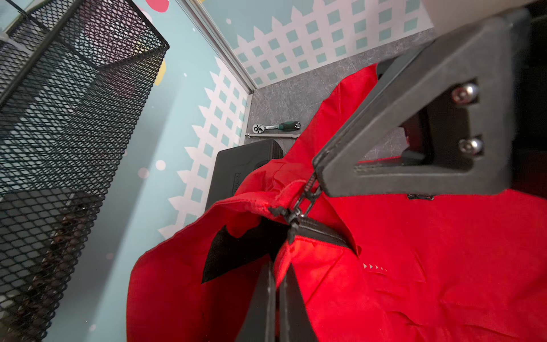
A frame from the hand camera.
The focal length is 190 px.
The camera is separated from the point at <467, 56> by 6.9 cm.
Out of the point at <430, 59> and the point at <114, 316>, the one further from the camera is the point at <114, 316>.
Out of the point at <458, 105> and the point at <134, 108>, closest to the camera is the point at <458, 105>.
The distance of the point at <114, 316> from the point at <476, 149> is about 48.1 cm.
